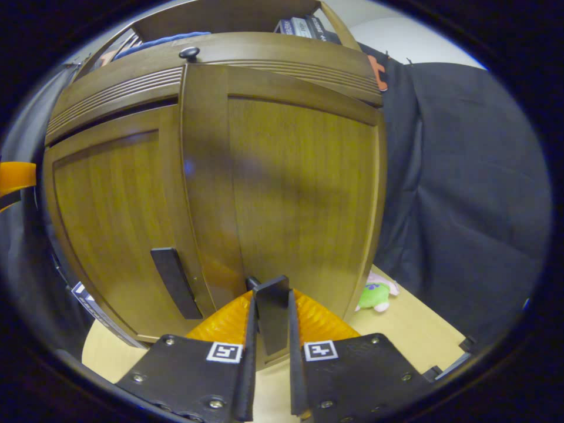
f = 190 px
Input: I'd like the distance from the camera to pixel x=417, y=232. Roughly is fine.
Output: About 82 cm
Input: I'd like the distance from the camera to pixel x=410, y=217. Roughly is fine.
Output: About 84 cm
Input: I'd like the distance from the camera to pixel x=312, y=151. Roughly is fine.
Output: About 16 cm
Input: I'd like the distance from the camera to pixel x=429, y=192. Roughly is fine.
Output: About 73 cm
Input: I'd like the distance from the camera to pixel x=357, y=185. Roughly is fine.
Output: About 20 cm
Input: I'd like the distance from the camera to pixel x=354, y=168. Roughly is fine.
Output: About 19 cm
